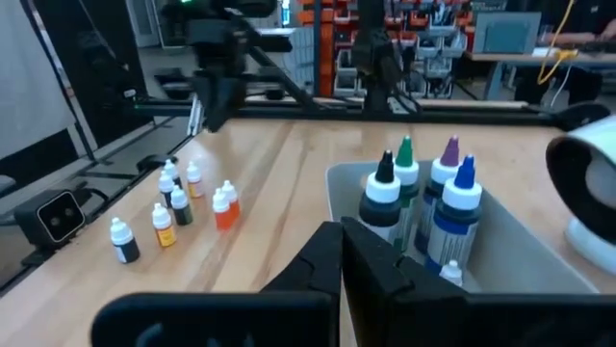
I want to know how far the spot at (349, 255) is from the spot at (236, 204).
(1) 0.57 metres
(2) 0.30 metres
2
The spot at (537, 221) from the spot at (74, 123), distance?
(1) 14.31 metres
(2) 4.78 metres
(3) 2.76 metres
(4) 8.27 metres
3
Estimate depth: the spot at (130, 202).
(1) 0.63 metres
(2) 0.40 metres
2
